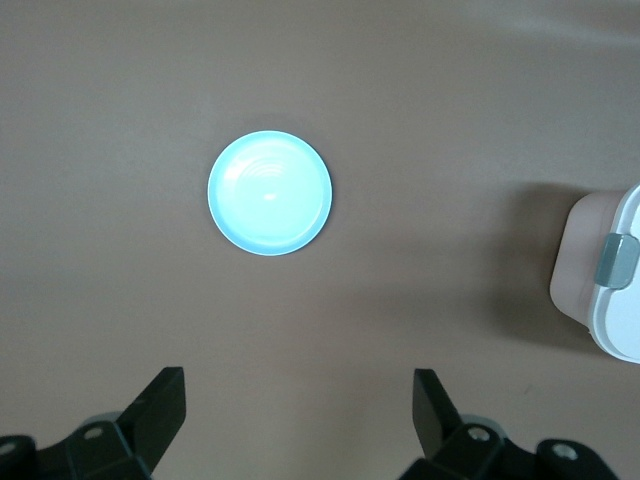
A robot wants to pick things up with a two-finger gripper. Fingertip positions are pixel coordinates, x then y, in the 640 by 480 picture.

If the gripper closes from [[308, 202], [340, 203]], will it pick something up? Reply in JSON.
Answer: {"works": true}

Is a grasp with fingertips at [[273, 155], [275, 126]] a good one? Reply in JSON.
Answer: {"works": true}

